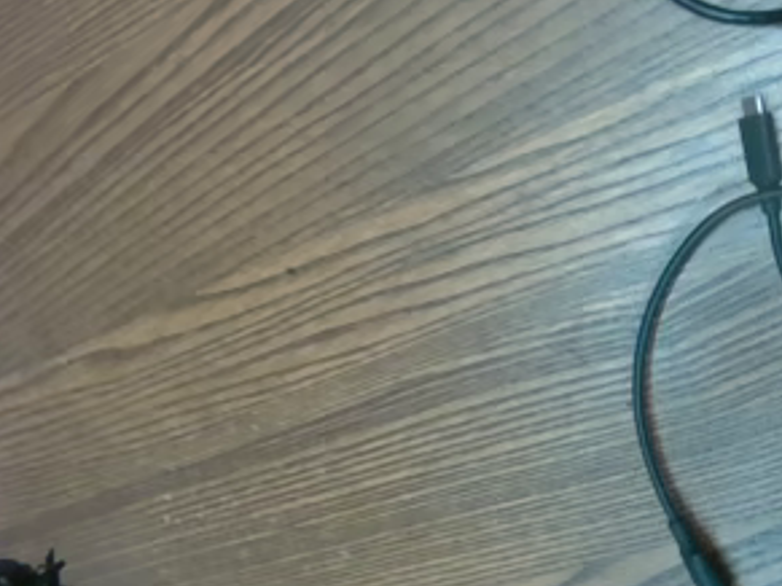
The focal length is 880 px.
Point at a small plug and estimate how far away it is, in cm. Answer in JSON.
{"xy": [761, 154], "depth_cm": 30.1}
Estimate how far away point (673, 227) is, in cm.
32.1
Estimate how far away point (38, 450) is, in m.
0.447
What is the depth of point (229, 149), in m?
0.389
